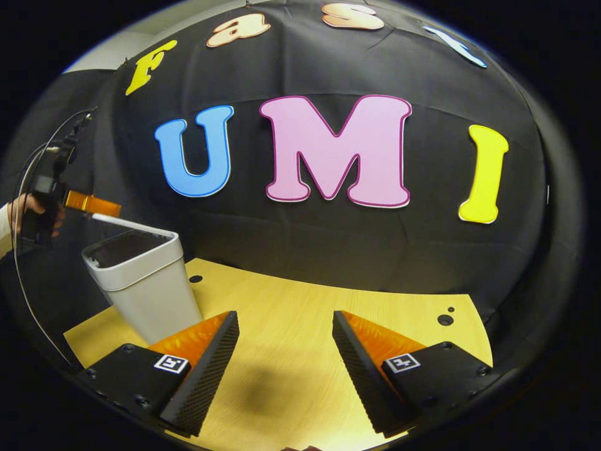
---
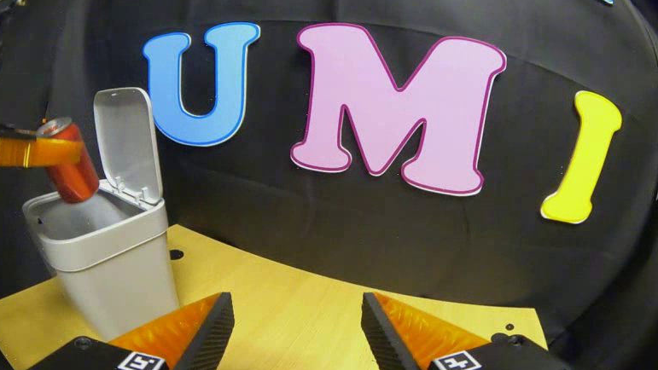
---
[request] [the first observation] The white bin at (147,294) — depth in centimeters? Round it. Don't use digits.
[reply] twenty-eight centimetres
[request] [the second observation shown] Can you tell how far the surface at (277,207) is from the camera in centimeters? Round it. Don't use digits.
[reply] fifty-eight centimetres
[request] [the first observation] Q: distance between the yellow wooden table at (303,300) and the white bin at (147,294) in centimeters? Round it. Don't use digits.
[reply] forty-one centimetres
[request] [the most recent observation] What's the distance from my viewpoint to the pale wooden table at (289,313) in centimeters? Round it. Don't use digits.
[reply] fifty centimetres
